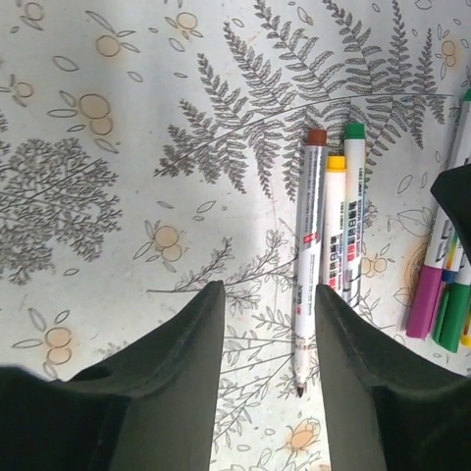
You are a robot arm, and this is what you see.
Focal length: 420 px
[request] Is the gripper's aim off the brown cap near (315, 139) by no more than 5 centimeters?
[reply] yes
[request] If the gripper moves 10 centimeters in the direction it points, is it still short of the brown cap near (315, 139), or not?
[reply] no
[request] Lateral offset, tool tip to the pen near (309, 228)? Use cm.
[reply] About 1.7 centimeters to the right.
[request] Please estimate how far the pen near (309, 228) lies ahead of the gripper tips along its pointing axis. Use cm.
[reply] Around 5.2 centimeters forward.
